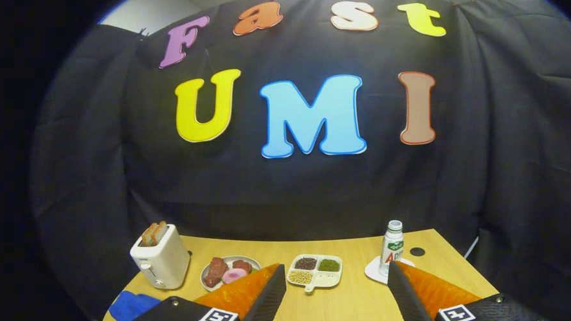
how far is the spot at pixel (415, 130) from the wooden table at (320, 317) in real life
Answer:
It's about 68.8 centimeters.
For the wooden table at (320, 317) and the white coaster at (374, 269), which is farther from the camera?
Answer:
The white coaster lies farther out.
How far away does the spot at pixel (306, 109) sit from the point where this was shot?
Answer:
60.9 centimeters or so.
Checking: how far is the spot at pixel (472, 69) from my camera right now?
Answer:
Roughly 46.4 centimeters from the viewpoint.
